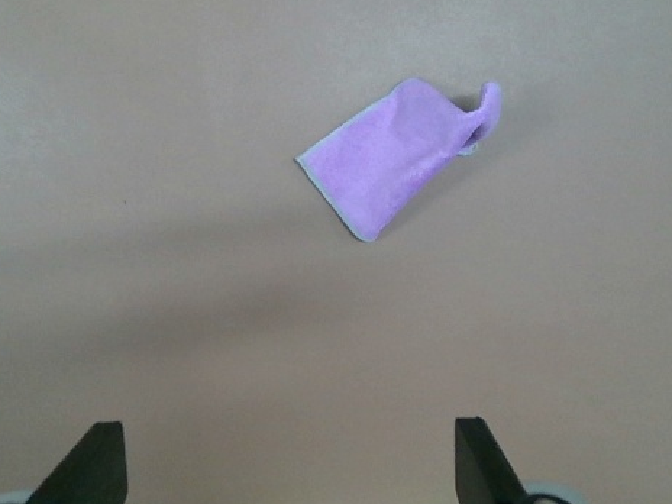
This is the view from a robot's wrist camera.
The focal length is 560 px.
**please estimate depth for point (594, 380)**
around 25.9 inches

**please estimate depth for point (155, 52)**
around 22.9 inches

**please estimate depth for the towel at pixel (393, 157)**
around 23.3 inches

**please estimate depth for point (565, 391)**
around 26.0 inches

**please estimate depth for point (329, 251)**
around 24.8 inches

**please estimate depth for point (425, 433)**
around 26.6 inches

